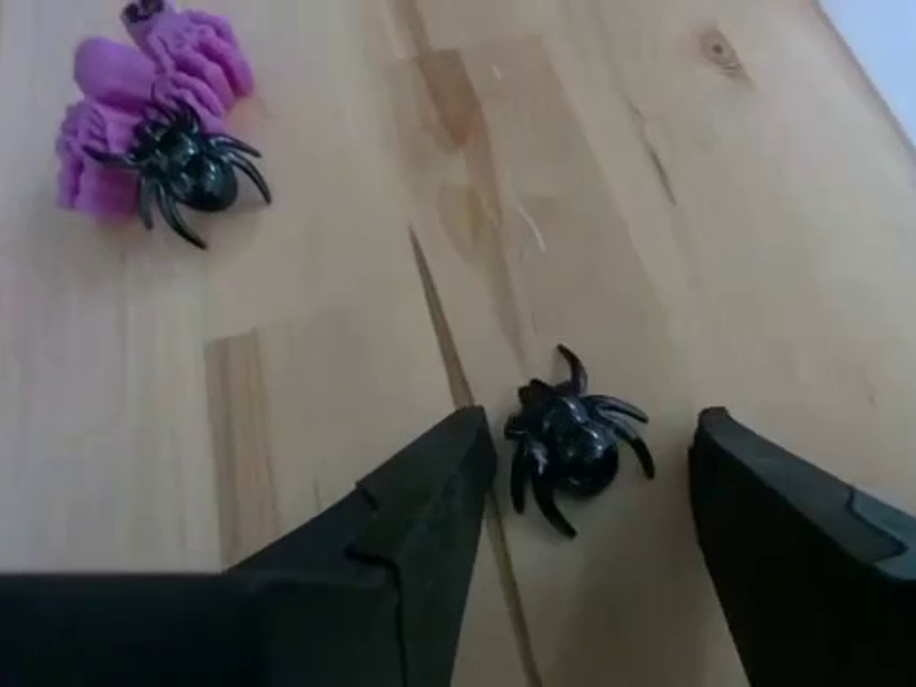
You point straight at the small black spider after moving 0.3 centimetres left and 0.2 centimetres up.
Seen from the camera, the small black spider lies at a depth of 10.7 centimetres.
